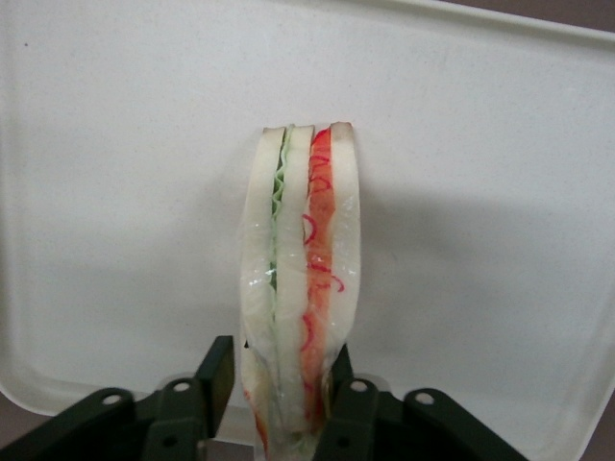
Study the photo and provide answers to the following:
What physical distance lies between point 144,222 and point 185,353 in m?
0.087

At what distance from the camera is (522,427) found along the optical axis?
244mm

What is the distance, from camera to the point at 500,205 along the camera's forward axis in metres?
0.202

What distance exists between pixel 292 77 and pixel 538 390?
0.240 m

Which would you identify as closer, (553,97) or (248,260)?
(248,260)

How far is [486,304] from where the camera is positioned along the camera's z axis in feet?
0.718

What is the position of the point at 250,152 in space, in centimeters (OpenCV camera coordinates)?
(-3.2, -4.4, 19.8)

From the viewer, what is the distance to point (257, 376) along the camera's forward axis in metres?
0.139

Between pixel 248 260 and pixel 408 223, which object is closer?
pixel 248 260

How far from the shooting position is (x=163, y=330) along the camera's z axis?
231 mm

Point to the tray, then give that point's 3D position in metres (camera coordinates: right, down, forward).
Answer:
(115, 192), at (-0.108, -0.024, 0.207)

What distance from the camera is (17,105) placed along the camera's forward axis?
194 millimetres

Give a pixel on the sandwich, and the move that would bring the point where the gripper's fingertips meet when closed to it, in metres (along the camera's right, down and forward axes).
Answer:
(303,278), offset (0.010, -0.037, -0.027)

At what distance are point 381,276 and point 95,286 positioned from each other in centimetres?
17.1

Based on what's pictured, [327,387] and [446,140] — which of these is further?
[446,140]

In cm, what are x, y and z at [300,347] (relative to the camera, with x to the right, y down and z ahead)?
(-0.4, 4.0, 13.3)

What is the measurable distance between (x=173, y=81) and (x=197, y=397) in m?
0.153

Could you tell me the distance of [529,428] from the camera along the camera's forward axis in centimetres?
24.4

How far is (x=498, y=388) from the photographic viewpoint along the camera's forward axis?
0.772ft
